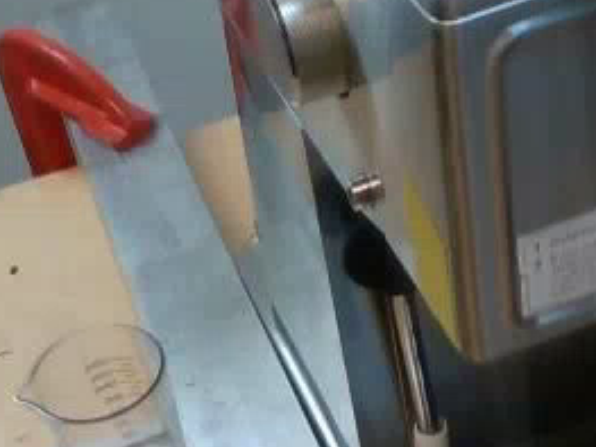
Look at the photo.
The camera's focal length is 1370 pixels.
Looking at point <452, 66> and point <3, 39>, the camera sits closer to point <452, 66>.
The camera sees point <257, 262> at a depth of twenty-five inches.
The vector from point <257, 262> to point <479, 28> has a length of fifteen inches.
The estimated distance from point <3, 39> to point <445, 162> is twenty inches.
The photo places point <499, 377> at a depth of twenty inches.
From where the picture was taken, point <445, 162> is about twelve inches away.
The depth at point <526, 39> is eleven inches.
